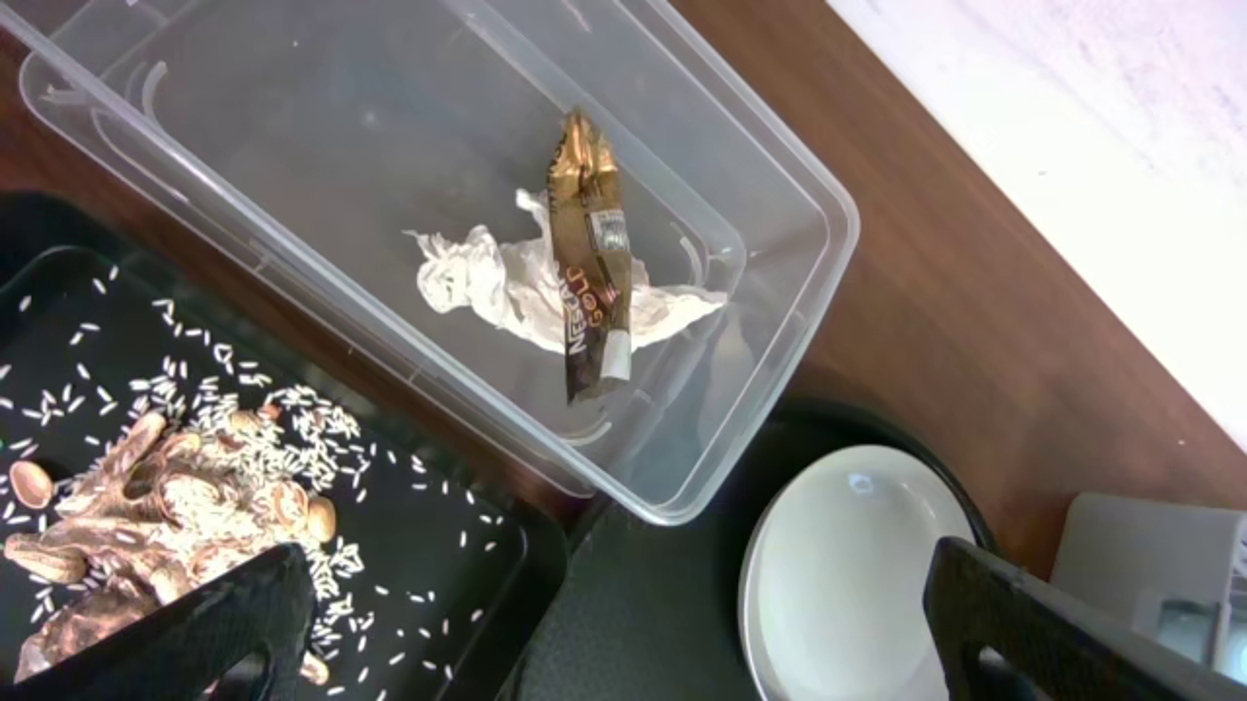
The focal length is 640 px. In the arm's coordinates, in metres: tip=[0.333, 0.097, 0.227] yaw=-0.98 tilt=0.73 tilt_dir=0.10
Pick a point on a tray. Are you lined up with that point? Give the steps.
Tray: at (460, 548)
Going straight down, the gripper lands at: (435, 496)
Error right in the picture ≈ 0.014 m
Error up in the picture ≈ -0.025 m
Picture right, in the arm's axes = (cos(yaw), sin(yaw)) = (cos(-0.98), sin(-0.98)) = (0.557, -0.830)
Picture up, in the arm's axes = (-sin(yaw), cos(yaw)) = (0.830, 0.557)
Move = error right × picture right + error up × picture up = 0.014 × (0.557, -0.830) + (-0.025) × (0.830, 0.557) = (-0.013, -0.026) m
Goal = tip + move = (0.333, 0.097) + (-0.013, -0.026) = (0.320, 0.071) m
Distance to move = √((-0.013)² + (-0.026)²) = 0.029 m
Lined up (within 0.02 m)? 0.029 ≥ 0.02, so no
